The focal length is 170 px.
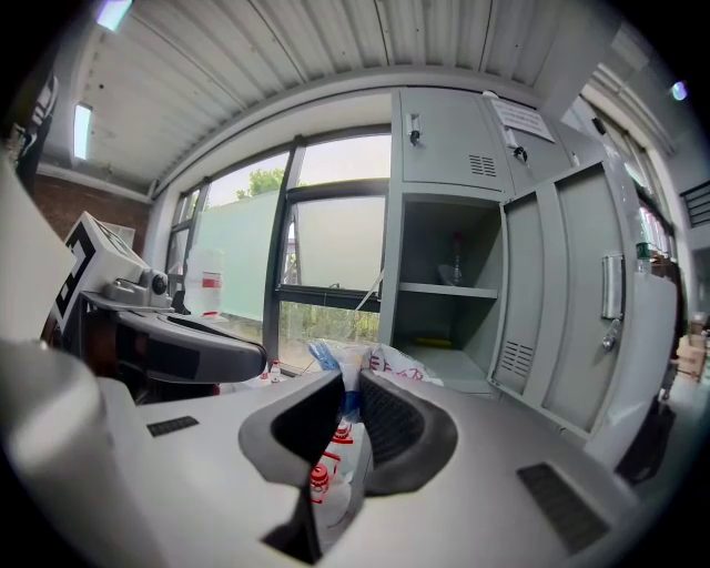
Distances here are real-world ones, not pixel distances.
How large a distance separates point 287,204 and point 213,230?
3.967ft

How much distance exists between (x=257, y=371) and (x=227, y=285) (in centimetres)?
189.1

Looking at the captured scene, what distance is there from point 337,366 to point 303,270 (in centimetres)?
131.5

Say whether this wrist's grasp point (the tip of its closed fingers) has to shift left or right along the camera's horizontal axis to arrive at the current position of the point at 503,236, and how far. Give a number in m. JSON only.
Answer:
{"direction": "right", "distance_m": 0.342}

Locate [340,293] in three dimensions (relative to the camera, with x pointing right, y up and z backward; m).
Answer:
(-0.100, -0.053, -1.122)

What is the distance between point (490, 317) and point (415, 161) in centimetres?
44.5

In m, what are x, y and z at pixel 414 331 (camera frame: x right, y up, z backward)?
(0.268, -0.205, -0.718)

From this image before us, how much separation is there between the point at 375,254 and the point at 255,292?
1.10m

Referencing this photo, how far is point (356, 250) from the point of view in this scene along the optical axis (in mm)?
1226

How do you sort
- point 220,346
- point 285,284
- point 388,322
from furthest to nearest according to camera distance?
point 285,284 > point 388,322 > point 220,346

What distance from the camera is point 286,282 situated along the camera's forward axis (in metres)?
1.34

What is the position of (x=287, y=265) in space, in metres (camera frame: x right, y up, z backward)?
(-0.569, 0.169, -1.362)

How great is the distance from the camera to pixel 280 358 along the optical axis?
1.36 meters

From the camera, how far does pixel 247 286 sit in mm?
1420

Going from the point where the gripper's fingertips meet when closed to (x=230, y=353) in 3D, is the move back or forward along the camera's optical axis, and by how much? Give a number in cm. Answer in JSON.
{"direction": "back", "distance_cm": 2.3}

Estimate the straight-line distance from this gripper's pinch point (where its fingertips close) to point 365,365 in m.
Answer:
0.02

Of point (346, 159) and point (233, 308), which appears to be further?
point (233, 308)

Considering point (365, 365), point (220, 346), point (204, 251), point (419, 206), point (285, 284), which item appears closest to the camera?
point (220, 346)

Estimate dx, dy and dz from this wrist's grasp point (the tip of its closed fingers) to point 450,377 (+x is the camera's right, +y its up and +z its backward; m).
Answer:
(0.228, -0.159, -0.220)

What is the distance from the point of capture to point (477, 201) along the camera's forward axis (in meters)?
0.32

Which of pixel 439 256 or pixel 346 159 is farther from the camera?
pixel 346 159

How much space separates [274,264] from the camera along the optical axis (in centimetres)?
124.6

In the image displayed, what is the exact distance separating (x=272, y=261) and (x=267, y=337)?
61.4 cm

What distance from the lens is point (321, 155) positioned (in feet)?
4.36

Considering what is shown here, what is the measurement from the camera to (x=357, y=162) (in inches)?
48.65

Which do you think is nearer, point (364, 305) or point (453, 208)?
point (453, 208)

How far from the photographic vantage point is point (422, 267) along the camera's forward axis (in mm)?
697
